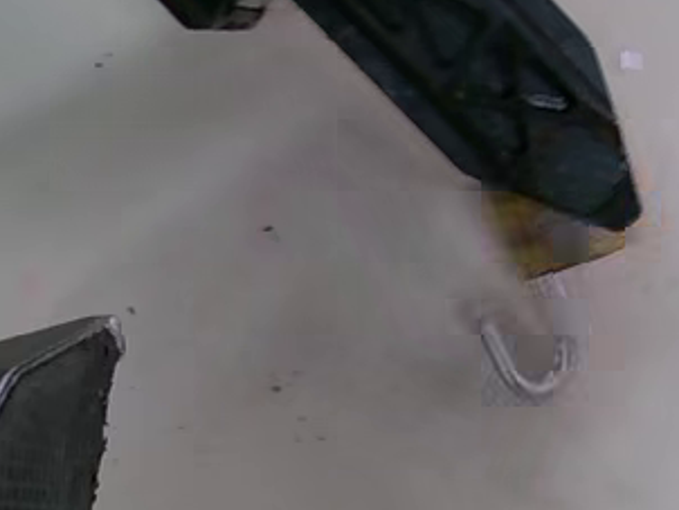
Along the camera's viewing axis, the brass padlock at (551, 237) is 15.5 centimetres out.
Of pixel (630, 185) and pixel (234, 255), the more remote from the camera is pixel (234, 255).
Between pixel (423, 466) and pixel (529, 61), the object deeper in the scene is pixel (423, 466).
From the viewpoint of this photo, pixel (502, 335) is 17.7 centimetres away.
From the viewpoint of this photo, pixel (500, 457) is 16.4 centimetres away.
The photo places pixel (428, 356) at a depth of 17.3 centimetres.
